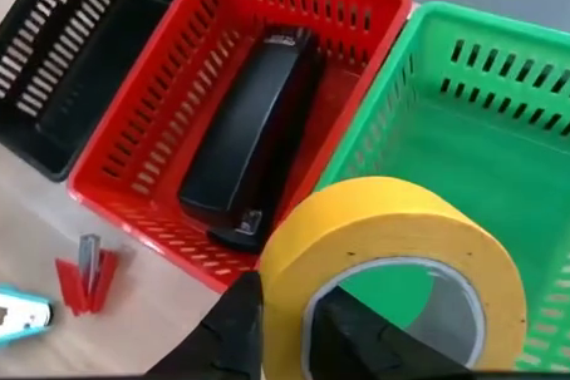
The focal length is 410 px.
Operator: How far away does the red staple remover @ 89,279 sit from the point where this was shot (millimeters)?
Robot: 237
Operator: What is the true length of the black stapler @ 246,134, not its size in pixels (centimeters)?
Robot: 11.6
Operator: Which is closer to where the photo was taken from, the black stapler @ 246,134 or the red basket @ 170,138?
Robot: black stapler
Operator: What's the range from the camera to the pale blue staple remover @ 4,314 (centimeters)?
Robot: 26.1
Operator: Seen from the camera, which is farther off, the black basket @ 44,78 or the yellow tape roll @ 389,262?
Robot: black basket
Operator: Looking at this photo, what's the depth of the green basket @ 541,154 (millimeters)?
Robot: 193
